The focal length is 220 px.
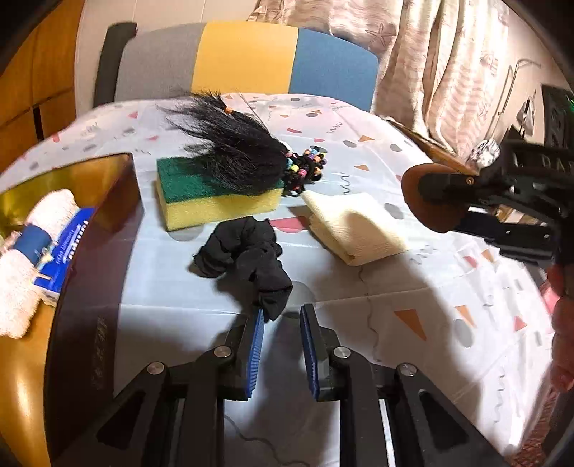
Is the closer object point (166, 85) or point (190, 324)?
point (190, 324)

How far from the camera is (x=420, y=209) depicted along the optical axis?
0.124 metres

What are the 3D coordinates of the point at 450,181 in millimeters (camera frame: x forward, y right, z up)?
(98, 100, 41)

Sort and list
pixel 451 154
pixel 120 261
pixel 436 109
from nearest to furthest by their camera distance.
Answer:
pixel 120 261 → pixel 436 109 → pixel 451 154

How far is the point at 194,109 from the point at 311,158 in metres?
0.133

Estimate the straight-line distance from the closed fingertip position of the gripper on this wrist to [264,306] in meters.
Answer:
0.019

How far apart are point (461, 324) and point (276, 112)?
0.622 metres

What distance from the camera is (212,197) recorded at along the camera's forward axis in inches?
5.98

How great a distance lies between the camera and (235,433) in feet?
0.252

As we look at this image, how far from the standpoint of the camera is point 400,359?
12.1 centimetres

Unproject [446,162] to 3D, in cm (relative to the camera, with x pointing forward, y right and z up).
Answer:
(72.5, 73.4, 39.3)

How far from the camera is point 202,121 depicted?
135mm

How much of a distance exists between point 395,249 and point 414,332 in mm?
84

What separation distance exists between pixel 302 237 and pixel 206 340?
112mm

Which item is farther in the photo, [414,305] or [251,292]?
[414,305]

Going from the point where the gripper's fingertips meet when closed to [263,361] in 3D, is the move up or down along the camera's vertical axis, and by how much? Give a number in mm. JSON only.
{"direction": "down", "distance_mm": 24}

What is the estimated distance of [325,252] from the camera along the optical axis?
0.177 metres

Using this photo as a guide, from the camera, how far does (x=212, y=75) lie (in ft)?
2.014

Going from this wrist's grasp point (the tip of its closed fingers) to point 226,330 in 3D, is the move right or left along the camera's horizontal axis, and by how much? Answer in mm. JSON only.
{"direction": "left", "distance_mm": 31}

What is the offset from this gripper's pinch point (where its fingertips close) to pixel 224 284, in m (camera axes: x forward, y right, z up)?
(0.005, -0.036, 0.013)

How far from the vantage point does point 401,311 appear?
150 millimetres

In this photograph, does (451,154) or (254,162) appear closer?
(254,162)

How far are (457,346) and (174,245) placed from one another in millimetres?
247

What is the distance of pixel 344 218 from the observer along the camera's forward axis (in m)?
0.193

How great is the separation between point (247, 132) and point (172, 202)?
75mm

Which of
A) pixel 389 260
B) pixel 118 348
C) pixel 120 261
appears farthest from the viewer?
pixel 389 260

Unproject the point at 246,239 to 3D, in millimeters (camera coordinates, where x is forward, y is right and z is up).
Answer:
(128, -21, 7)
